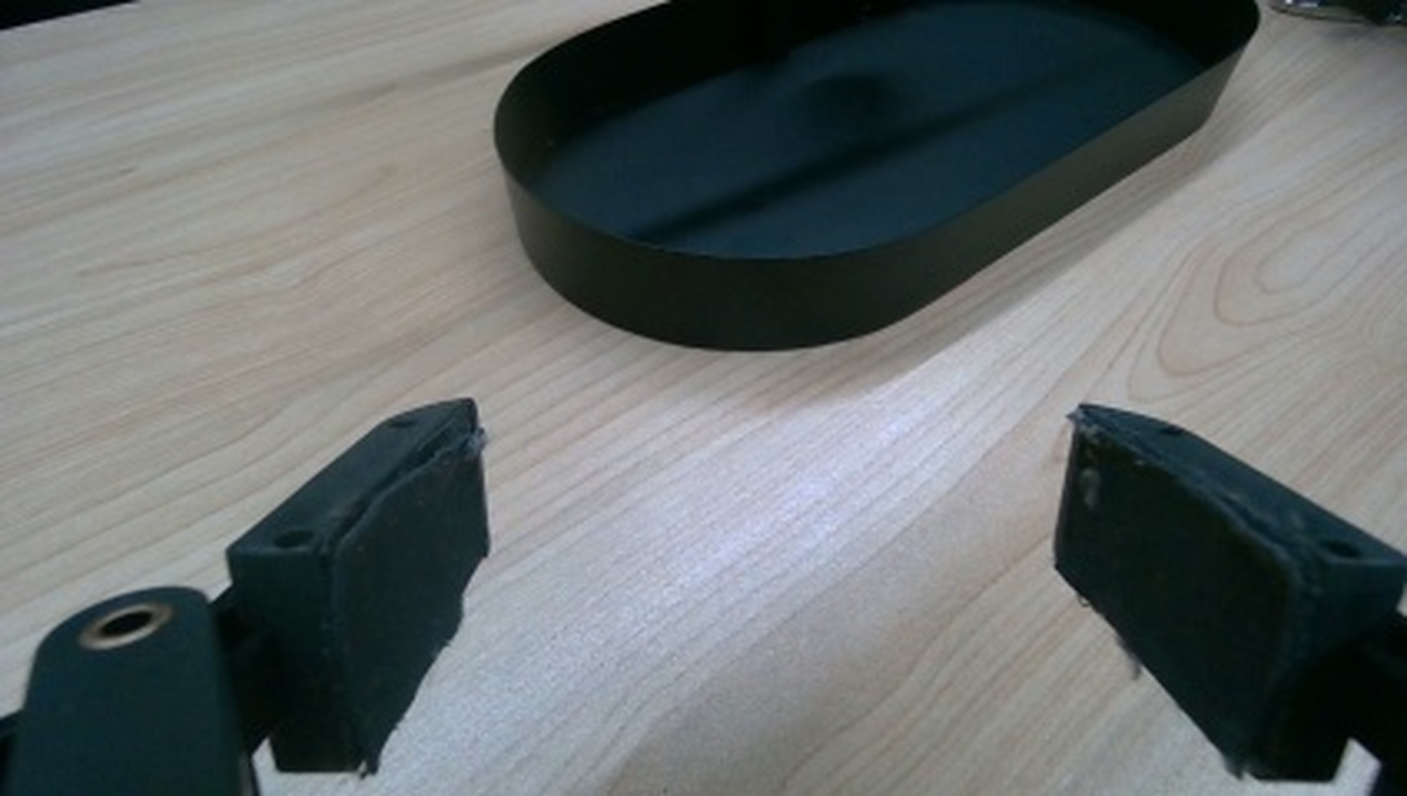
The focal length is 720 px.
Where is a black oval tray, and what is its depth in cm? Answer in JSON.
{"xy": [784, 160], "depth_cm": 24.9}
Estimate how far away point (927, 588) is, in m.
0.146
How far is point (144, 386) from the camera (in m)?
0.188
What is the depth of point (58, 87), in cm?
30.6
